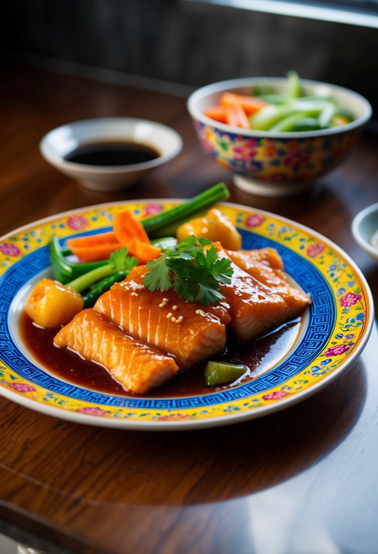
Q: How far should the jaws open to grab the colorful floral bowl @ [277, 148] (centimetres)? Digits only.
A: 11.4
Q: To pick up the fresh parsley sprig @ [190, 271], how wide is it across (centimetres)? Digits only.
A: 4.8
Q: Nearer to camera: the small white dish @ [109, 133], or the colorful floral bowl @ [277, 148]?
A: colorful floral bowl
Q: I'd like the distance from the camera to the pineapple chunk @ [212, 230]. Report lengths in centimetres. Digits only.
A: 58.6
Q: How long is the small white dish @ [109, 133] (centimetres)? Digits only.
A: 11.1
